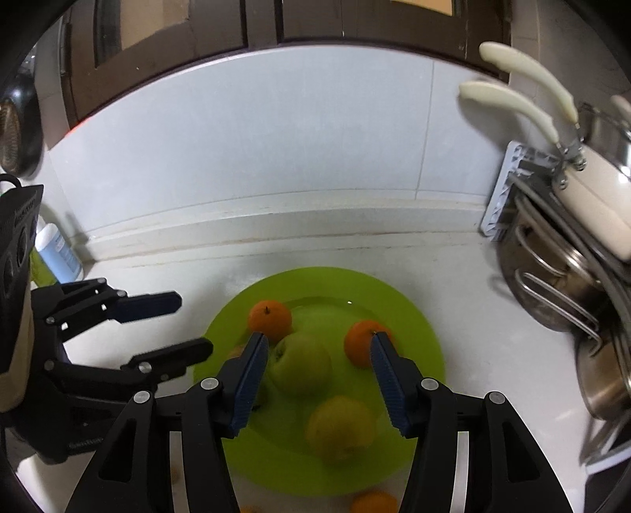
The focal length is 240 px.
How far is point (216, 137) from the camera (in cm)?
23.6
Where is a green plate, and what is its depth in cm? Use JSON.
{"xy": [327, 300], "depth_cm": 24.8}
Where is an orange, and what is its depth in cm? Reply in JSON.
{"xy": [358, 339], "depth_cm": 19.0}
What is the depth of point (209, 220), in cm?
30.5
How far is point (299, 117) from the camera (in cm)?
23.0
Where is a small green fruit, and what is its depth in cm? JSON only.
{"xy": [299, 362], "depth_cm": 16.4}
